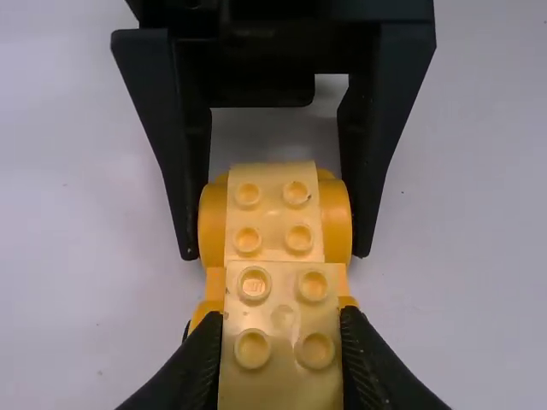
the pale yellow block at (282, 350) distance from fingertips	1.1 cm
